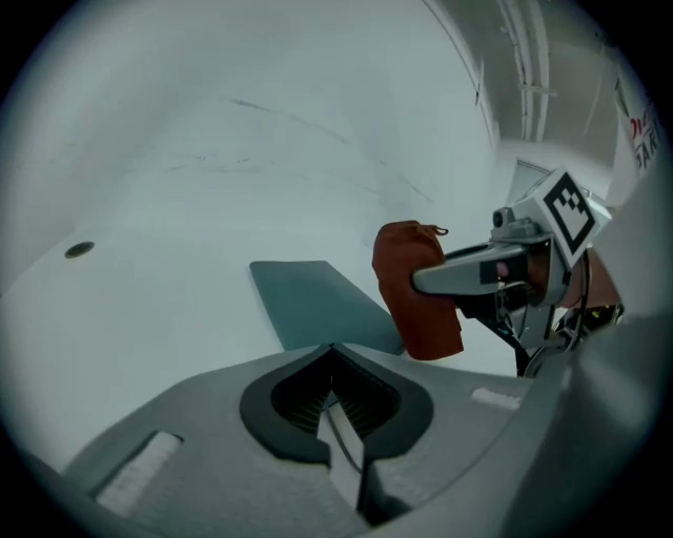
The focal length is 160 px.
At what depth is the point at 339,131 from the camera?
14.49 inches

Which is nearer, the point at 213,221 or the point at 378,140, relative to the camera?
the point at 213,221

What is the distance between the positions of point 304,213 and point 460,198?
1.305m

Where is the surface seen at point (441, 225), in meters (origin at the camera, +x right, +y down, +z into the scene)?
(0.771, -0.303, 1.018)

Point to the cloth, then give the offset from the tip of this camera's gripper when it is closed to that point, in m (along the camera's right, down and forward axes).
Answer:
(413,321), offset (0.071, 0.002, 0.036)

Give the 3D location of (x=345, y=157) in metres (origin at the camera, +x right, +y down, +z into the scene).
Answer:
(0.029, -0.328, 0.418)

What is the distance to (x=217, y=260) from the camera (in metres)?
0.229

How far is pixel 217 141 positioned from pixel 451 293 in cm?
47.6

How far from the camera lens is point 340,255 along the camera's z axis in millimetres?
418

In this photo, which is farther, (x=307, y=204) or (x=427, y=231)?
(x=307, y=204)

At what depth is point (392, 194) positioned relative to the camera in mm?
599

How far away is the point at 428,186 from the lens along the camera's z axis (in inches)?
28.21

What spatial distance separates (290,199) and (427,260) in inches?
14.73

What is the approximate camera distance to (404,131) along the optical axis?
475mm

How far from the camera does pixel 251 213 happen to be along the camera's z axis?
0.360 m

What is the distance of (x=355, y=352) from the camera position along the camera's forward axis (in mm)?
92

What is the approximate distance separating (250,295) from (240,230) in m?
0.242

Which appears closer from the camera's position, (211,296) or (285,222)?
(211,296)
